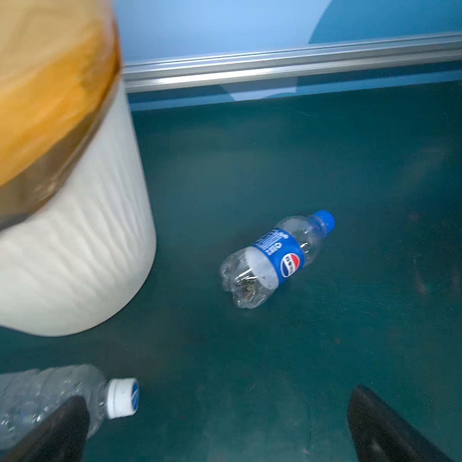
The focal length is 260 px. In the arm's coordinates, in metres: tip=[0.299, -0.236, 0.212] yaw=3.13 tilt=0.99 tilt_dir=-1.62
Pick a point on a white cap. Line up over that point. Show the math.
White cap: pixel (121, 398)
Spot straight below the gripper: (205, 402)
Gap right in the picture ≈ -0.076 m
Gap up in the picture ≈ 0.002 m
Picture right, in the arm's axes = (cos(yaw), sin(yaw)) = (cos(3.13), sin(3.13)) = (-1.000, 0.012)
Picture up, in the arm's axes = (-sin(yaw), cos(yaw)) = (-0.012, -1.000)
Move = gap right · picture right + gap up · picture up = -0.076 · (-1.000, 0.012) + 0.002 · (-0.012, -1.000) = (0.076, -0.003) m
Goal = tip + move = (0.299, -0.236) + (0.076, -0.003) = (0.375, -0.239) m
Length of the move = √(0.076² + (-0.003)²) = 0.076 m
Lined up before the move (within 0.02 m)? 0.076 ≥ 0.02, so no
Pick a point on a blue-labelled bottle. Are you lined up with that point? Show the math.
Blue-labelled bottle: pixel (280, 257)
Spot straight below the gripper: (205, 402)
Gap right in the picture ≈ 0.078 m
Gap up in the picture ≈ 0.125 m
Picture right, in the arm's axes = (cos(yaw), sin(yaw)) = (cos(3.13), sin(3.13)) = (-1.000, 0.012)
Picture up, in the arm's axes = (-sin(yaw), cos(yaw)) = (-0.012, -1.000)
Move = gap right · picture right + gap up · picture up = 0.078 · (-1.000, 0.012) + 0.125 · (-0.012, -1.000) = (-0.080, -0.124) m
Goal = tip + move = (0.299, -0.236) + (-0.080, -0.124) = (0.219, -0.360) m
Length of the move = √((-0.080)² + (-0.124)²) = 0.148 m
Lined up (within 0.02 m)? 0.148 ≥ 0.02, so no
